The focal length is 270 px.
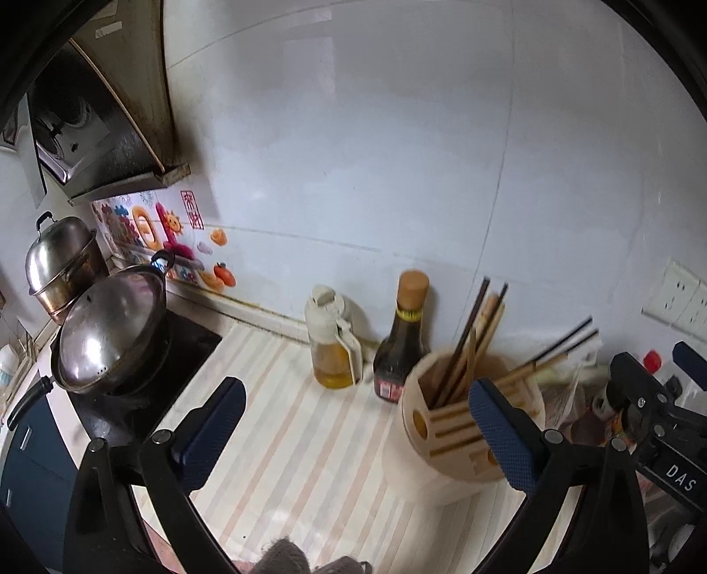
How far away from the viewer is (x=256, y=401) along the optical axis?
430 millimetres

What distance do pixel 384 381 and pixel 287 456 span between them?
0.194m

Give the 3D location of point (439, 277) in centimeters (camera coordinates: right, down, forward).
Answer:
(10.3, -2.7, 32.9)

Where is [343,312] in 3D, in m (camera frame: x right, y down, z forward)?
(-0.016, 0.018, 0.356)

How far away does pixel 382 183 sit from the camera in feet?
0.897

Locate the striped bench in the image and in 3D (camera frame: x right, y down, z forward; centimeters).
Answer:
(283, 442), at (-11.6, 22.9, 37.9)

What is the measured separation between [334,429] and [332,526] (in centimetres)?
16.1

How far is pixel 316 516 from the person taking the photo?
29.3 centimetres

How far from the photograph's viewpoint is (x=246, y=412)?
1.358ft

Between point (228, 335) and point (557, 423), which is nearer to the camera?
point (557, 423)

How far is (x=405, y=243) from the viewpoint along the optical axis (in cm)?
31.4

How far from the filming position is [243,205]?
0.366m

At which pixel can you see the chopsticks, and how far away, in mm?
(469, 336), 241 mm

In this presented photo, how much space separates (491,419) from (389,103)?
0.263 metres

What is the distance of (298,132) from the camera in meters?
0.262

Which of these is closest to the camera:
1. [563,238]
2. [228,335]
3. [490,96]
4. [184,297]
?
[490,96]

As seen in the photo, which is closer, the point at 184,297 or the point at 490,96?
the point at 490,96

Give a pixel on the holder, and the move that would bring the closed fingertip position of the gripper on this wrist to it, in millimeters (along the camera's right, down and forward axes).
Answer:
(446, 437), offset (75, 81, 66)

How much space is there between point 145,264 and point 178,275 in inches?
4.78

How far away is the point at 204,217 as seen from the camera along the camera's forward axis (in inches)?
16.30
